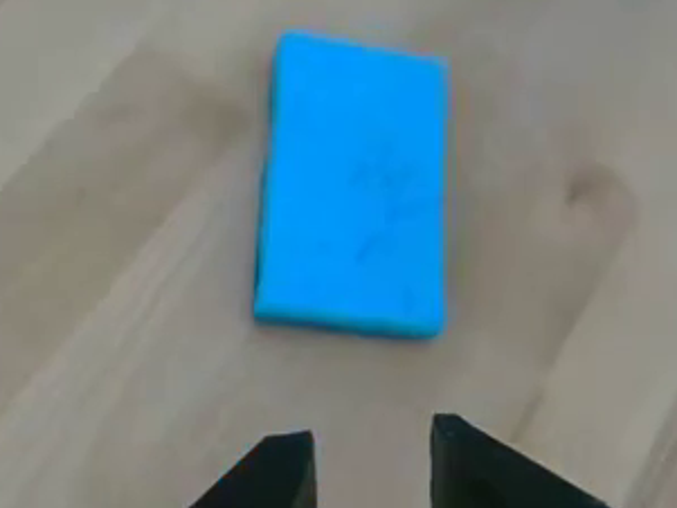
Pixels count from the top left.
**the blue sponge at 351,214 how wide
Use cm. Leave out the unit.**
6.1

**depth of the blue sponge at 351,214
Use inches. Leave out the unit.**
9.5

